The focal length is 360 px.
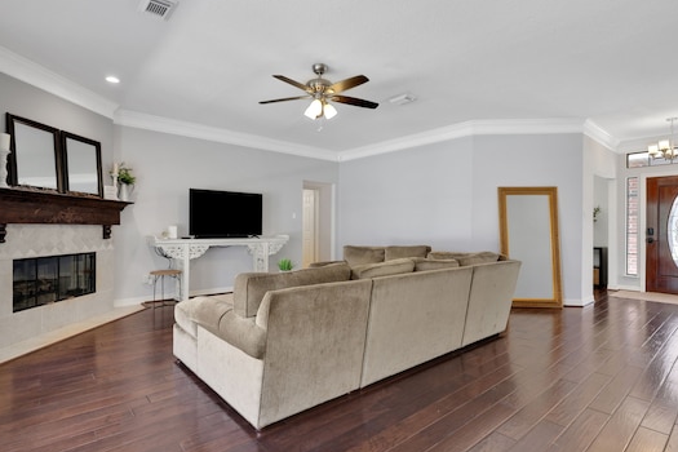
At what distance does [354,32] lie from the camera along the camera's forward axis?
116 inches

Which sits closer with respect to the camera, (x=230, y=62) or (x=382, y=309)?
(x=382, y=309)

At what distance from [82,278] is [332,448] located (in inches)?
151

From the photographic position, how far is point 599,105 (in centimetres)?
476

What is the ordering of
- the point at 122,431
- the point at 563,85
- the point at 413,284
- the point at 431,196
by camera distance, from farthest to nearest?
the point at 431,196 > the point at 563,85 > the point at 413,284 > the point at 122,431

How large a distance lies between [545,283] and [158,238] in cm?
563

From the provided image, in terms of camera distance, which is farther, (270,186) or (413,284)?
(270,186)

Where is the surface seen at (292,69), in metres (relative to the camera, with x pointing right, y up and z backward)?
(-0.46, 1.53, -3.57)

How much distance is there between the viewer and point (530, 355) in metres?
3.25

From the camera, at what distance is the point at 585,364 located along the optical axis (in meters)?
3.04

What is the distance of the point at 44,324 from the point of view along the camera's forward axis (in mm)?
3612

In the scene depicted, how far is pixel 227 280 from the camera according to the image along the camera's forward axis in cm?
592

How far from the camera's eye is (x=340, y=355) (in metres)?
2.28

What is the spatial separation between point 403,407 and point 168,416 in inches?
56.9

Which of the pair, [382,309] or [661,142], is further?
[661,142]

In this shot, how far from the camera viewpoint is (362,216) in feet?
23.6

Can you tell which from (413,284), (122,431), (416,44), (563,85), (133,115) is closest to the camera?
(122,431)

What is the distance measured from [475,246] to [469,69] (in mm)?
2773

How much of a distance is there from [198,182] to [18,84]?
242 cm

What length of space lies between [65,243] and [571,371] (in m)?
5.03

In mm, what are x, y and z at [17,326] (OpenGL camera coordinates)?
(-3031, -944, -3319)

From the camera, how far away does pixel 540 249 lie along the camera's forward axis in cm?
548

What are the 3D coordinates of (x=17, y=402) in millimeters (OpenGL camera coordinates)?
(-2074, -1137, -2258)
